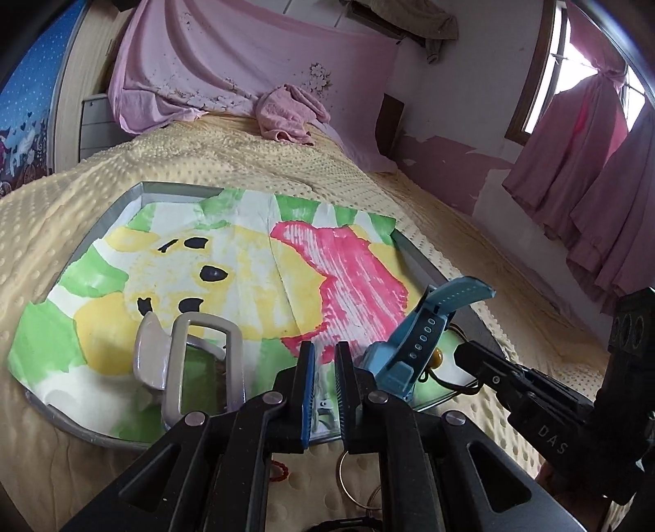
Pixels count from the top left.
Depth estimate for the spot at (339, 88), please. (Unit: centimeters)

about 120.6 cm

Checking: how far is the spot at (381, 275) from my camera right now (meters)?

about 0.294 m

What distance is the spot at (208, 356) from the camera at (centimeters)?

about 13.1 cm

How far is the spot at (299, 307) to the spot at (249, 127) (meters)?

about 1.042 m

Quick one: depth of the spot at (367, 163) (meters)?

about 1.264 m

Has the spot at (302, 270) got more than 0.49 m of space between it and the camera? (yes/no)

no

